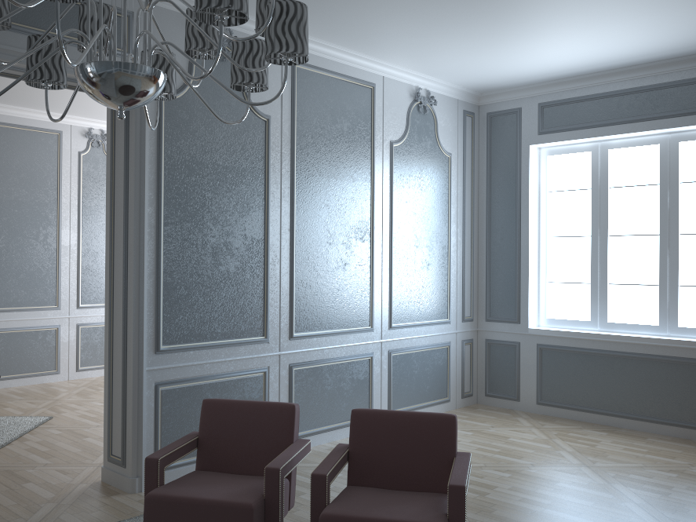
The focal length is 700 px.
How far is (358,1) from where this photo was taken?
13.1 ft

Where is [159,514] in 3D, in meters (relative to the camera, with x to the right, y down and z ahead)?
(-0.71, 0.96, 2.63)

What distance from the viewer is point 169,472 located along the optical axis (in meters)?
3.89

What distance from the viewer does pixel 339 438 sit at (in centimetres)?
491

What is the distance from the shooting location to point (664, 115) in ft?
16.9

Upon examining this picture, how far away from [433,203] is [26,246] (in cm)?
408

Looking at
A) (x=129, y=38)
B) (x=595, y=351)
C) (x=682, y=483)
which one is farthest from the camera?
(x=595, y=351)

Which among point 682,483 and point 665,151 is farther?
point 665,151

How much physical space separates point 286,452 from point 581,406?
346 centimetres

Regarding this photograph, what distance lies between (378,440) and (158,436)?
1.50 meters

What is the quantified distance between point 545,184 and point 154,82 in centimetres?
474

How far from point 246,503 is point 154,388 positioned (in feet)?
4.71

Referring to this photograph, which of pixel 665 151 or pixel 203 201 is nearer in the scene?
pixel 203 201

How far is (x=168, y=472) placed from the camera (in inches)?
153

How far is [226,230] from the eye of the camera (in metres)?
4.17

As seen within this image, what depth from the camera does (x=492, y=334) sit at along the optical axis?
6134 mm

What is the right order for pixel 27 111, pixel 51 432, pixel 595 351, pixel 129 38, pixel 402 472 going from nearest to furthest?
1. pixel 402 472
2. pixel 129 38
3. pixel 51 432
4. pixel 595 351
5. pixel 27 111

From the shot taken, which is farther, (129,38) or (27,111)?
(27,111)

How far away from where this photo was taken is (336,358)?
192 inches

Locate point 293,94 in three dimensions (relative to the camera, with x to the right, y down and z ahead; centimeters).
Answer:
(-36, -109, 456)

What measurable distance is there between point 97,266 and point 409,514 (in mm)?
5803

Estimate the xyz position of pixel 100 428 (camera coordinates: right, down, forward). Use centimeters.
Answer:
(-185, 125, 517)

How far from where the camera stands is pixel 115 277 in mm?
3861
